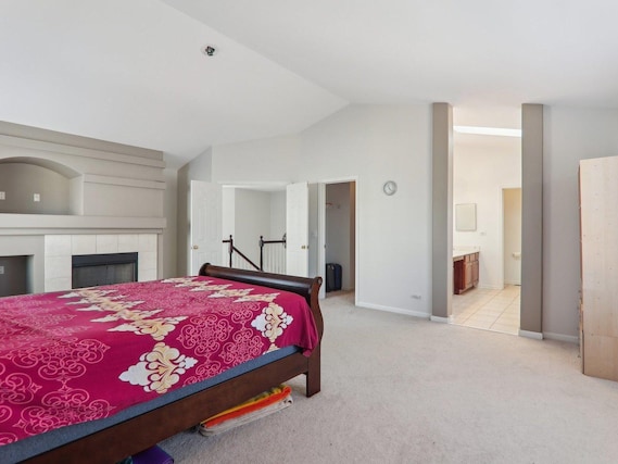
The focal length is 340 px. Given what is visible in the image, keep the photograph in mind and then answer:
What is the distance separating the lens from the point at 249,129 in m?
5.76

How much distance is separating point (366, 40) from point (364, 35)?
0.10 meters

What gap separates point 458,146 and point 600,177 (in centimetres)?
396

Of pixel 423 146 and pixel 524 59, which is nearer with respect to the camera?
pixel 524 59

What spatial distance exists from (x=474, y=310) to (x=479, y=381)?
2.53 metres

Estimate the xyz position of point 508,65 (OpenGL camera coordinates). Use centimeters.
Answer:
(174, 145, -294)

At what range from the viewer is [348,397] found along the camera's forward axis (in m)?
2.46

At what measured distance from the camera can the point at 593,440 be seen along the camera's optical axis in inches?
75.3

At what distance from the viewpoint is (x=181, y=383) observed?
1.71 m

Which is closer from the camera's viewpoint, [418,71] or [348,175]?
[418,71]

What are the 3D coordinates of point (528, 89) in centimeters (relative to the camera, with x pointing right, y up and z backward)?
(219, 142, -335)

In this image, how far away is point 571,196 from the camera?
3.58m

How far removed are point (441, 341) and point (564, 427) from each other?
1.58 metres

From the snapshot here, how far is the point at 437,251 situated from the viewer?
443 centimetres

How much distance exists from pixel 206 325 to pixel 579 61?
3.34 metres

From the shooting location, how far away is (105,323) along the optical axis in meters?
1.78

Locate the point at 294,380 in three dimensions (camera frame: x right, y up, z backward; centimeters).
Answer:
(-11, -119, -275)

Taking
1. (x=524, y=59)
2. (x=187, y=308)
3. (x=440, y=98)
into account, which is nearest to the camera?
(x=187, y=308)

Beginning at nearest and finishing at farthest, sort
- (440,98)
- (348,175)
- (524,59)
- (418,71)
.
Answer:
1. (524,59)
2. (418,71)
3. (440,98)
4. (348,175)

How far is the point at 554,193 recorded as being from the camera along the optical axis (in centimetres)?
367

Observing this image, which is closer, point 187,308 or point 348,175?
point 187,308

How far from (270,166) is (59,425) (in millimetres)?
5168

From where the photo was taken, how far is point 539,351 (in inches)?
130
